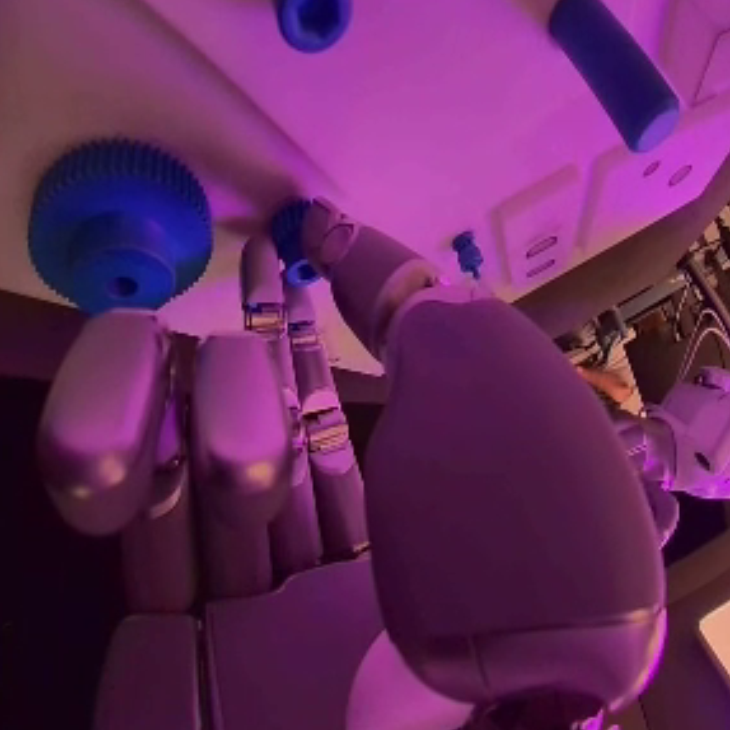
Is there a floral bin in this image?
No
